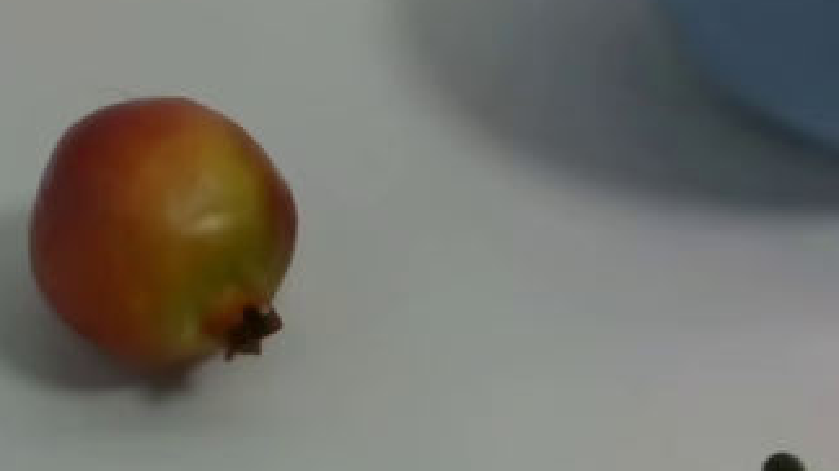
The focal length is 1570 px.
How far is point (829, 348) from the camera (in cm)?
42.5
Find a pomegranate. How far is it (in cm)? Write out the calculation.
Pixel: (161, 213)
Edge pixels: (164, 99), (164, 366)
Apparent size = 366 - 99 = 267 px
Real size ≈ 6.4 cm
Depth = focal length * real size / apparent size = 1570 * 6.4 / 267 = 37.6 cm
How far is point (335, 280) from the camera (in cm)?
44.3
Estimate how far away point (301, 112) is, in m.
0.492
